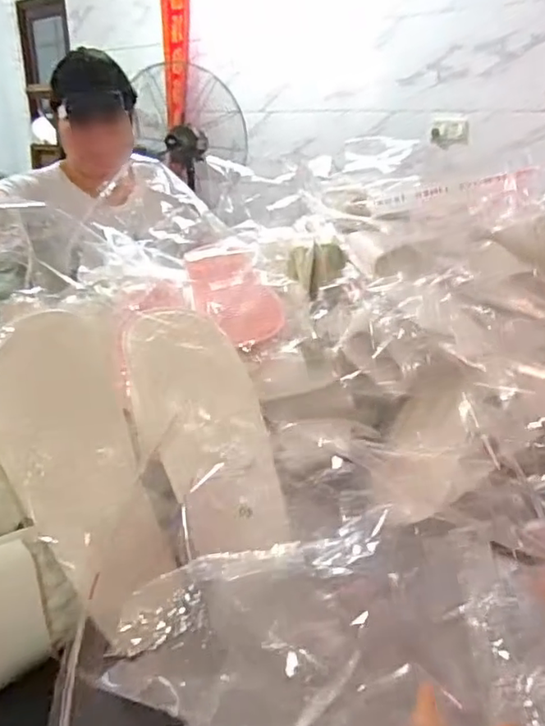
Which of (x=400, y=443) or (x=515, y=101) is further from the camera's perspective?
(x=515, y=101)

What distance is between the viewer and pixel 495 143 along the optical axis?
2501 millimetres

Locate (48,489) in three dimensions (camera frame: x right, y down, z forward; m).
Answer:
(-0.174, 0.098, 0.460)

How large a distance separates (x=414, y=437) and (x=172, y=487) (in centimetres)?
28.8

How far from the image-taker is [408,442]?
2.187 feet

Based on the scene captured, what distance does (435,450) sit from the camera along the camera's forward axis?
0.656 meters

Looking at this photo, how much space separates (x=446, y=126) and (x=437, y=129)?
1.61 inches

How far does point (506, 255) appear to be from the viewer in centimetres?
89.7

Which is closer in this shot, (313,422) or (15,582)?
(15,582)

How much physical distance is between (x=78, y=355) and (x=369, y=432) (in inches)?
13.03

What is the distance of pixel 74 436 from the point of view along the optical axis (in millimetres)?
486

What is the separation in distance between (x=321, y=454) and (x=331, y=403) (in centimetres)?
5.8

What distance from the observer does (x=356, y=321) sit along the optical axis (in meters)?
0.679

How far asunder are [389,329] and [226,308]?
0.600 feet

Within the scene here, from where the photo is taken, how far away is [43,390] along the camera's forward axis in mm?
475

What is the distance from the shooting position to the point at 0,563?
42.5 cm

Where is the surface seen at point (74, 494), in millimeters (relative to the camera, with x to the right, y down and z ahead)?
(-159, 105, 474)

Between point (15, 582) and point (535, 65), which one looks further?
point (535, 65)

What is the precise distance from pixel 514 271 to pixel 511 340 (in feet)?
0.649

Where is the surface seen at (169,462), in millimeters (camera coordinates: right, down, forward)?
(-91, 88, 525)

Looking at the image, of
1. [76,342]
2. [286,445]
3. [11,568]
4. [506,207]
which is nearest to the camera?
[11,568]

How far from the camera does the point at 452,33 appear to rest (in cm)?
249.1

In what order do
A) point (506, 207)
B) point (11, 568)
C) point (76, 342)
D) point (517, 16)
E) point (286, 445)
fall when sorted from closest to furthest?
1. point (11, 568)
2. point (76, 342)
3. point (286, 445)
4. point (506, 207)
5. point (517, 16)
